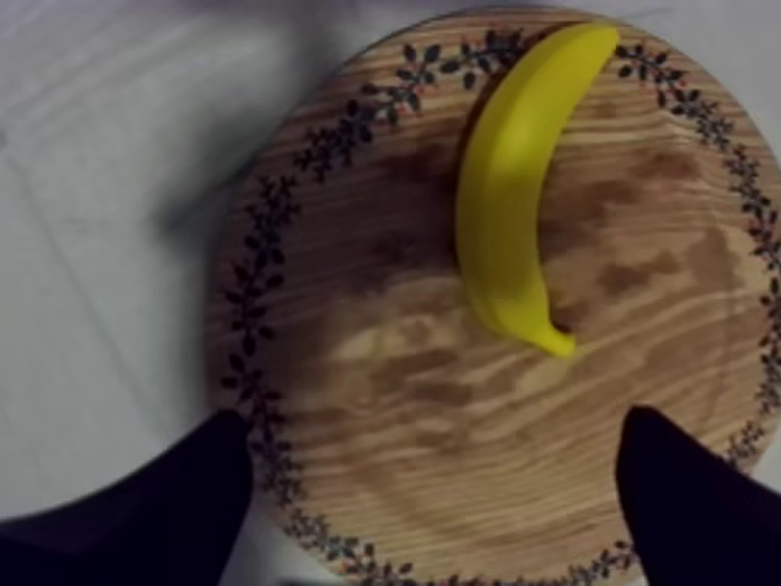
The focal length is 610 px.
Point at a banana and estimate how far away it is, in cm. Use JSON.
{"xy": [518, 187], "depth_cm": 22.9}
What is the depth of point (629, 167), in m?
0.272
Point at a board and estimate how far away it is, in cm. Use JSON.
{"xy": [432, 407], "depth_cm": 27.8}
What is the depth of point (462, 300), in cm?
27.1
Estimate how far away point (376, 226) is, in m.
0.256
